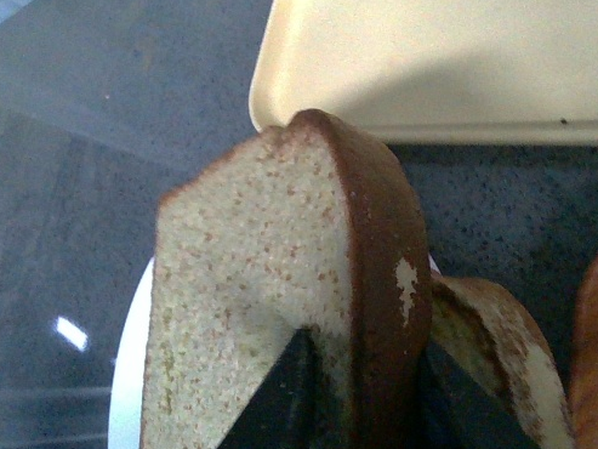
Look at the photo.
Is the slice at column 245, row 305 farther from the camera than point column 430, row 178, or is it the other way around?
Looks like point column 430, row 178.
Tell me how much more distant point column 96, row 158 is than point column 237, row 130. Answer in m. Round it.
Around 0.14 metres deeper.
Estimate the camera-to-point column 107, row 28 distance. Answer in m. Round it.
0.49 metres from the camera.
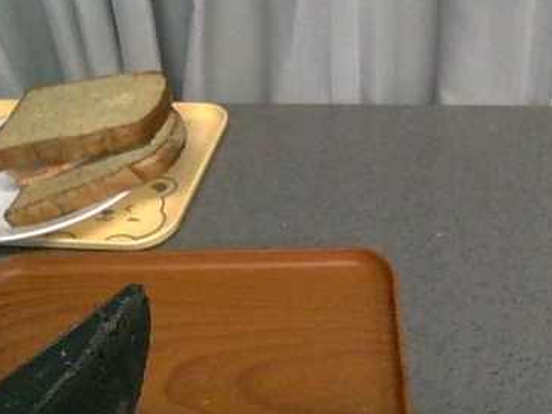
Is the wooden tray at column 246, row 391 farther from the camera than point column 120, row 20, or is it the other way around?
Looks like point column 120, row 20.
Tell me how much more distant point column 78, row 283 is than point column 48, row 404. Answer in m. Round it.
Around 0.40 metres deeper.
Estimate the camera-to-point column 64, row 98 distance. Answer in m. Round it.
0.54 metres from the camera.
